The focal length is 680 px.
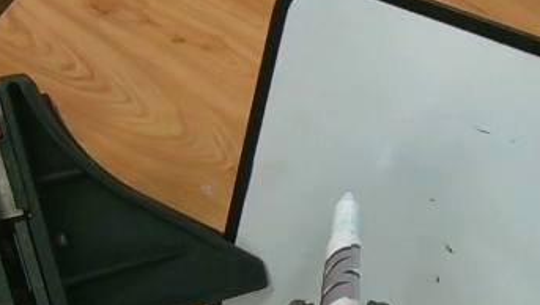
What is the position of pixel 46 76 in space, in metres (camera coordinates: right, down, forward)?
(-0.150, -0.050, 0.500)

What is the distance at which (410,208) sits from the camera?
25.0 cm

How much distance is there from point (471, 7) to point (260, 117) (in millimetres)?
310

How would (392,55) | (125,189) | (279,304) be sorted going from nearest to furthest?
(392,55) → (125,189) → (279,304)

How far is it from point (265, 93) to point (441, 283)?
10.0 centimetres

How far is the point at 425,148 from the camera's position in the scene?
0.794 ft

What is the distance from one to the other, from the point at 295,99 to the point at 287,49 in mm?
19

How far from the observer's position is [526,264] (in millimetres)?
231

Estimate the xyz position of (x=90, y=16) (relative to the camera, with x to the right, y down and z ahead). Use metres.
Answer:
(-0.128, -0.098, 0.536)

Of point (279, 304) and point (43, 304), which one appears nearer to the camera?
point (43, 304)

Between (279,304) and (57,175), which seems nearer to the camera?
(57,175)

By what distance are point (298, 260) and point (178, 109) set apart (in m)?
0.22

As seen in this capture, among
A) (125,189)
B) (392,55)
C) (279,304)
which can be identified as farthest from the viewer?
(279,304)

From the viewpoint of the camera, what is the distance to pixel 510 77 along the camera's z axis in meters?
0.22

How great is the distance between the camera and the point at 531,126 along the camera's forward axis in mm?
222

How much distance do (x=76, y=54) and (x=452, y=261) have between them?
13.81 inches

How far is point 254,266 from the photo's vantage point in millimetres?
279

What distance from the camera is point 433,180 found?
0.24 m

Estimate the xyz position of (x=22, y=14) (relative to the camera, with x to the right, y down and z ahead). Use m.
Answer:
(-0.177, -0.098, 0.541)

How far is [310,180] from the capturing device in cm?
26.8

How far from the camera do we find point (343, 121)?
0.26 meters

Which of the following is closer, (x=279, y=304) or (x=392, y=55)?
(x=392, y=55)

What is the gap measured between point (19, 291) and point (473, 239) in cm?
16.4
